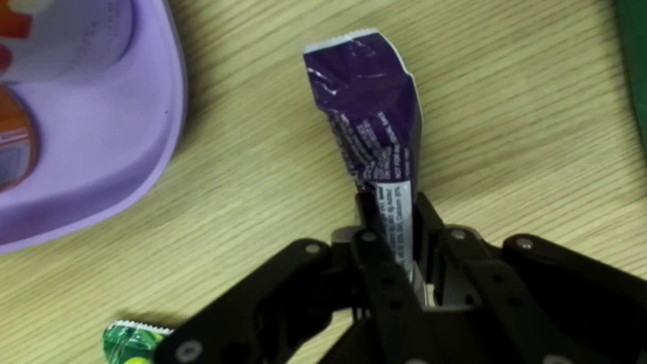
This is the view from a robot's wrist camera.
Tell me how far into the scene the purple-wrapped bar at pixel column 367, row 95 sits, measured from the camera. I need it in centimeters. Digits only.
13.2

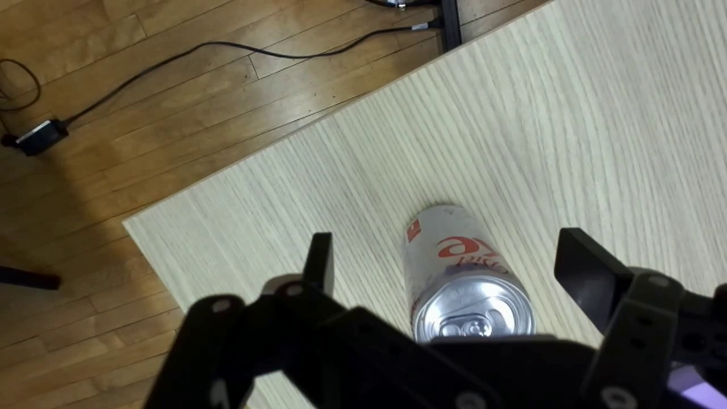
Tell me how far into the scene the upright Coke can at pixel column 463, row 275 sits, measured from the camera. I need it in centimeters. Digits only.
18.1

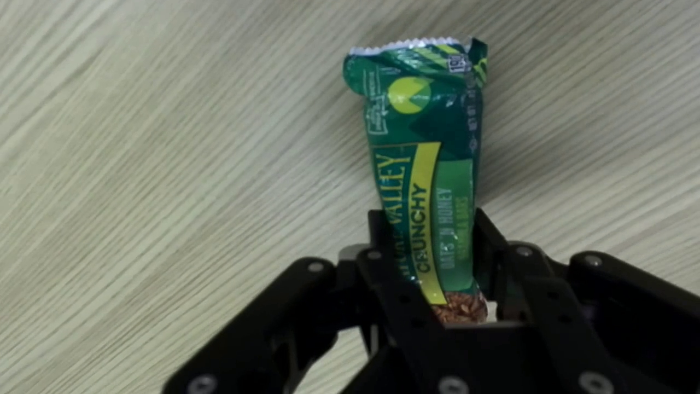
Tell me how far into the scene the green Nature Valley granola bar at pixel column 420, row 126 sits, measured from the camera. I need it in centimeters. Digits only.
13.1

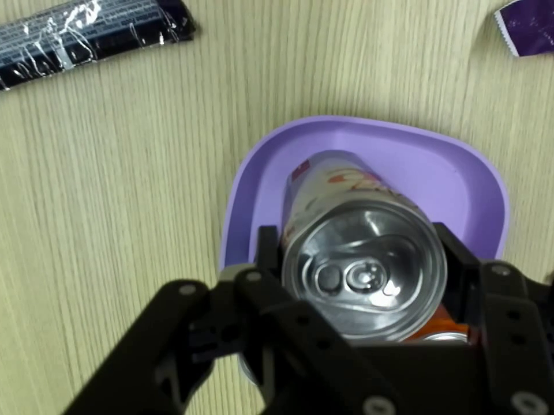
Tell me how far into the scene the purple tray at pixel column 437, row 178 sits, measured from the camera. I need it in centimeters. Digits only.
29.4

